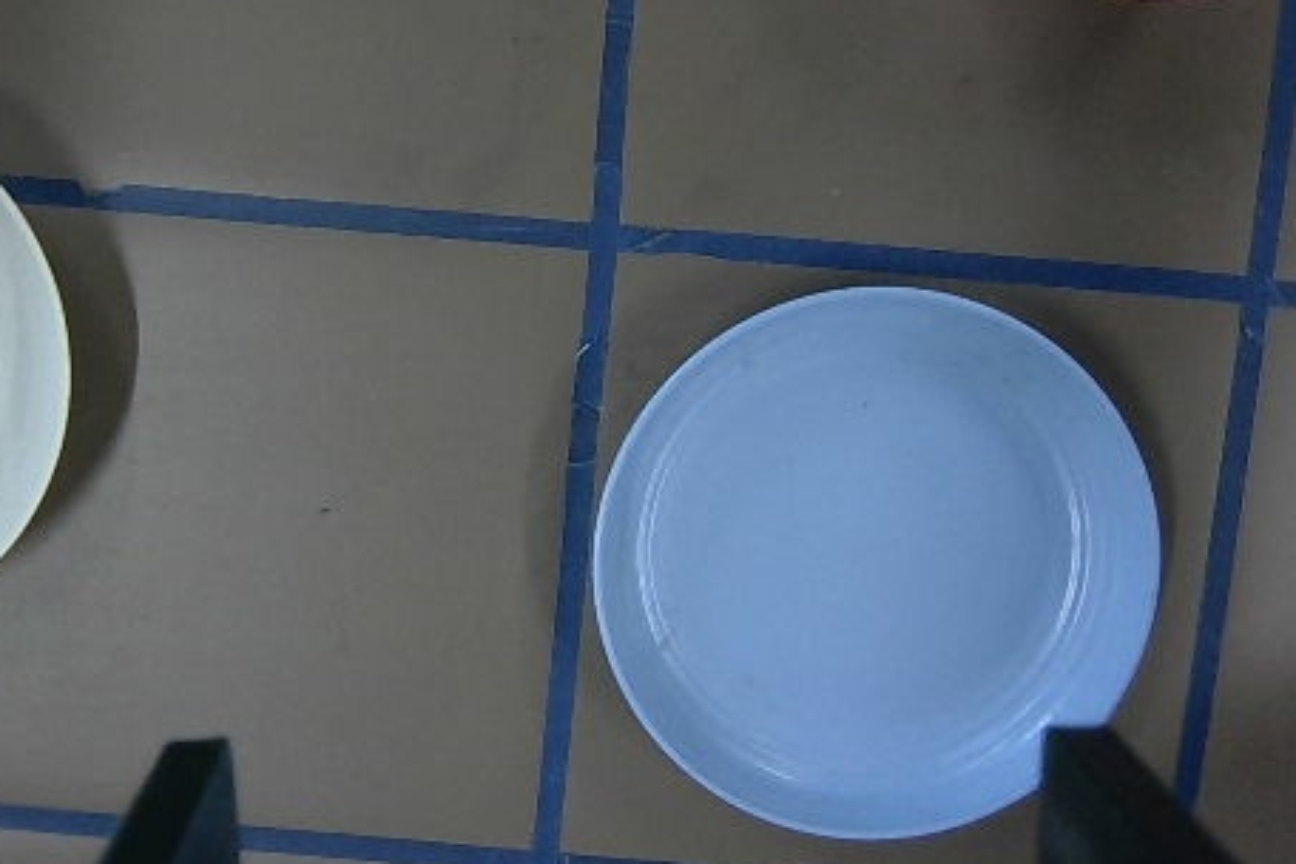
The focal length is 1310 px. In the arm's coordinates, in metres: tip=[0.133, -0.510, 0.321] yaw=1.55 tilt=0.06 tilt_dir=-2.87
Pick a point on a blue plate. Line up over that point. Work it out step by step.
Blue plate: pixel (876, 530)
Going straight down, the gripper lands at: (585, 414)
Offset right in the picture ≈ 0.108 m
Offset up in the picture ≈ -0.045 m
Picture right, in the arm's axes = (cos(yaw), sin(yaw)) = (cos(1.55), sin(1.55)) = (0.021, 1.000)
Picture up, in the arm's axes = (-sin(yaw), cos(yaw)) = (-1.000, 0.021)
Move = offset right × picture right + offset up × picture up = 0.108 × (0.021, 1.000) + (-0.045) × (-1.000, 0.021) = (0.047, 0.107) m
New position = tip + move = (0.133, -0.510) + (0.047, 0.107) = (0.180, -0.403) m
Distance to move = √(0.047² + 0.107²) = 0.117 m
Already lined up (within 0.02 m)? 0.117 ≥ 0.02, so no
